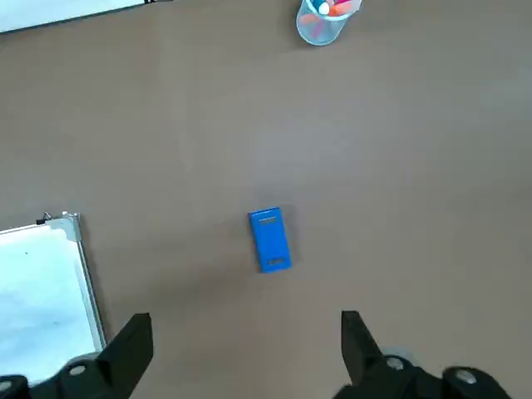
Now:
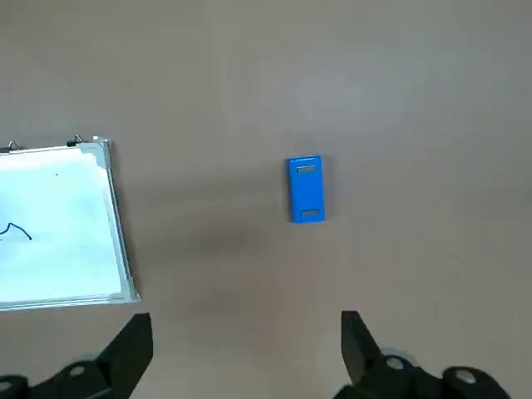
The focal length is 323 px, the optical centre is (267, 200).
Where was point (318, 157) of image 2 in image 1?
[278, 208]
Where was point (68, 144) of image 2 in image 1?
[38, 222]
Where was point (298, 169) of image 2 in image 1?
[260, 221]
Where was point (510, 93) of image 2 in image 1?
[435, 134]
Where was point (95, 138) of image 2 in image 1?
[64, 213]
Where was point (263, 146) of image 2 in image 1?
[226, 203]
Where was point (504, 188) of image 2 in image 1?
[447, 215]
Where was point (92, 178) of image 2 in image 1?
[63, 252]
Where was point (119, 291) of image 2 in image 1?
hidden
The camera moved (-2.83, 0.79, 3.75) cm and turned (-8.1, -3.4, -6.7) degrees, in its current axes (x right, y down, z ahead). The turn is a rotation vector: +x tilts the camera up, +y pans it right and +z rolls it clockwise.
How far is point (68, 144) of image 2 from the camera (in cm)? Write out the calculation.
Match in image 1: (38, 222)
Lens distortion: small
Corrected for the turn = (38, 222) rotated by (8.1, 3.4, 6.7) degrees = (66, 151)
Shift in y = 151 - 144 = 7 px, too small to triangulate
Depth by eye ≈ 54.2 cm
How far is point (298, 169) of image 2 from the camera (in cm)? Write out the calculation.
Match in image 1: (260, 221)
Lens distortion: small
Corrected for the turn = (260, 221) rotated by (8.1, 3.4, 6.7) degrees = (279, 176)
Shift in x = 279 - 298 = -19 px
Pixels from centre = 279 - 267 = 12 px
Depth = (focal length * move right - pixels from centre * move ahead) / shift = (323 * (-2.83) - 12 * 3.75) / (-19) = (-914.09 - 45) / (-19) = -959.09 / (-19) = 50.5 cm
